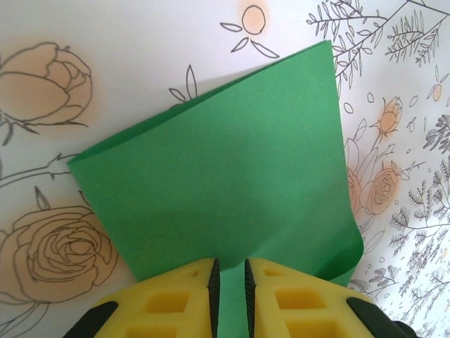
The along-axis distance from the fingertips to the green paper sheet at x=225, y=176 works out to 0.7 cm.
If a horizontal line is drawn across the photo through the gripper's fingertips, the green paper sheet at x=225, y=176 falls above it.
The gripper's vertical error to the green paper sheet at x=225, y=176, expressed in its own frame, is 3.2 cm up.
